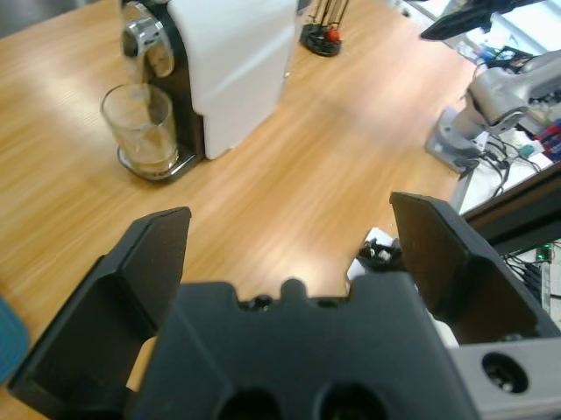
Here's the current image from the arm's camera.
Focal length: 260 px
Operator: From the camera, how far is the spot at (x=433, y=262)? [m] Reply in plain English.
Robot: In camera coordinates, the spot at (x=433, y=262) has a depth of 0.088m.
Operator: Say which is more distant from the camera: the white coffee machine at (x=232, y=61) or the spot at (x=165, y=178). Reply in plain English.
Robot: Out of the white coffee machine at (x=232, y=61) and the spot at (x=165, y=178), the one further from the camera is the spot at (x=165, y=178).
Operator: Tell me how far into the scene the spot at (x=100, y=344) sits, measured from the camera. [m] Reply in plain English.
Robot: Seen from the camera, the spot at (x=100, y=344) lies at a depth of 0.069m.
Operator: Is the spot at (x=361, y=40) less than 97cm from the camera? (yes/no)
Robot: Yes
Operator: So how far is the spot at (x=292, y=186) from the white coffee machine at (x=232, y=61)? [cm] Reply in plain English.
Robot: The estimated distance from the white coffee machine at (x=232, y=61) to the spot at (x=292, y=186) is 19.8cm.
